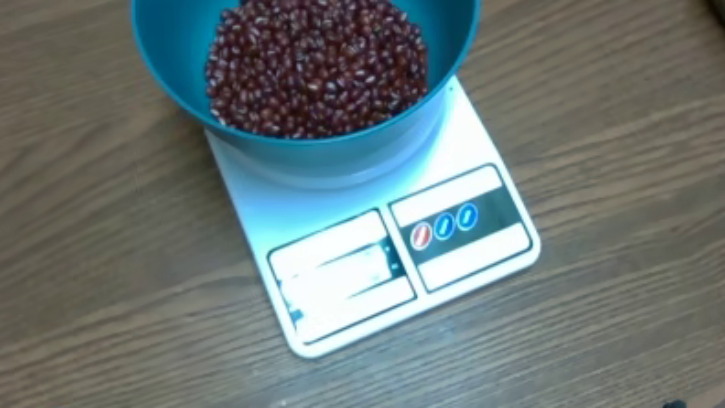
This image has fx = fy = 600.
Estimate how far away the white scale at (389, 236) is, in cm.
34.3
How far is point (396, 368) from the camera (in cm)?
32.7
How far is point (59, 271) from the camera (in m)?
0.342
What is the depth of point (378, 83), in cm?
32.8
